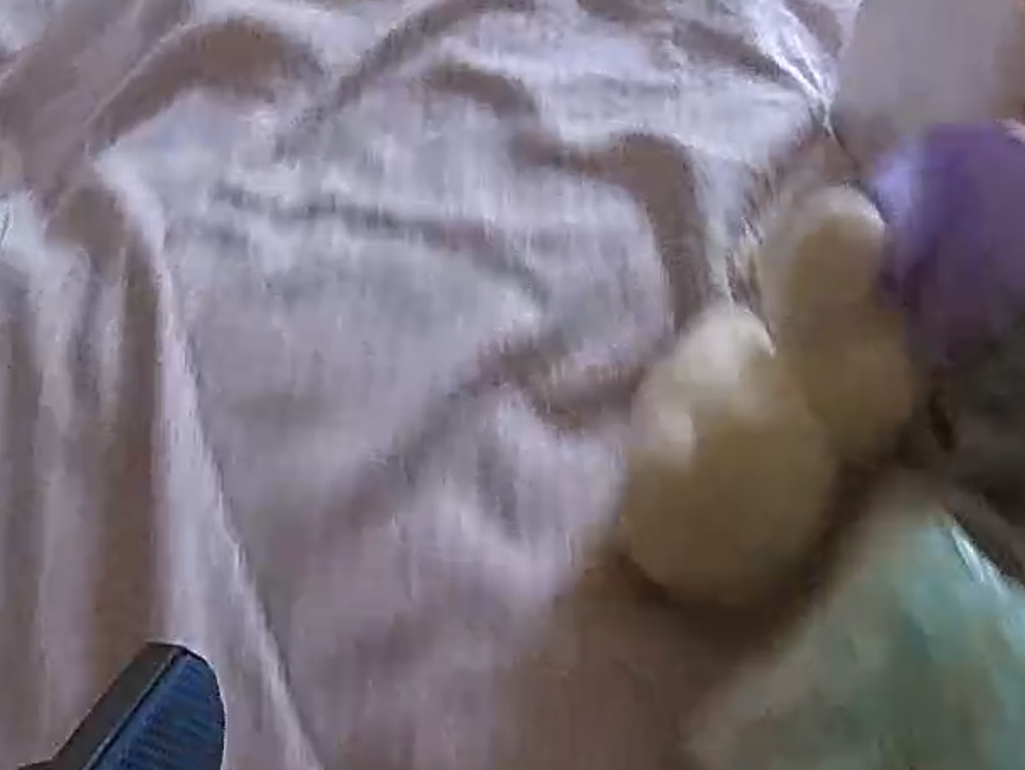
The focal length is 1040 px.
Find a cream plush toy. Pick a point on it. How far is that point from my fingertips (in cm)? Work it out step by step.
Where the fingertips would meet: pixel (646, 627), depth ≈ 13.1 cm
Cream plush toy: pixel (746, 430), depth ≈ 15.7 cm
Ahead = object depth - fingertip depth = 15.7 - 13.1 = 2.6 cm
Right of the fingertips ≈ 1.5 cm
Down from the fingertips ≈ -2.4 cm
Straight-line distance = √(ahead² + right² + down²) = √(2.6² + 1.5² + (-2.4)²) = 3.8 cm
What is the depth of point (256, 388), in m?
0.180
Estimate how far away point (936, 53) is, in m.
0.218
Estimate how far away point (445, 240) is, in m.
0.210
